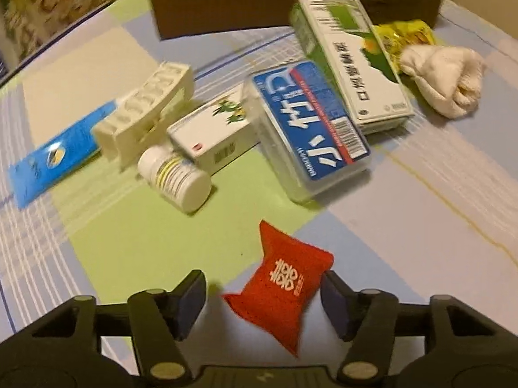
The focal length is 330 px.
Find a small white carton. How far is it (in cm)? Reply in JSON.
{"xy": [213, 129], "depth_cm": 21.7}
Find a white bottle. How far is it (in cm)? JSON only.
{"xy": [176, 178], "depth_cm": 19.8}
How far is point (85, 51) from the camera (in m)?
0.325
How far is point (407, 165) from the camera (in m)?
0.231
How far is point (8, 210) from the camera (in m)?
0.214
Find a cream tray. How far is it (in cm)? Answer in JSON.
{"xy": [145, 112], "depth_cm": 20.8}
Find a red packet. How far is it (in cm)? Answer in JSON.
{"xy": [284, 288], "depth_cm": 15.7}
